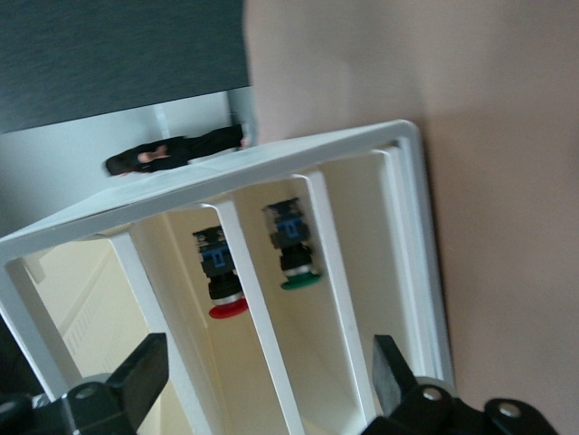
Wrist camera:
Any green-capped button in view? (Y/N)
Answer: Y
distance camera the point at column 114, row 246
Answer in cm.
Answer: 21.3 cm
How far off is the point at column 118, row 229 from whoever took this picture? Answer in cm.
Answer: 21.6 cm
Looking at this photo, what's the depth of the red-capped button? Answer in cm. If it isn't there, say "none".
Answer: 29.6 cm
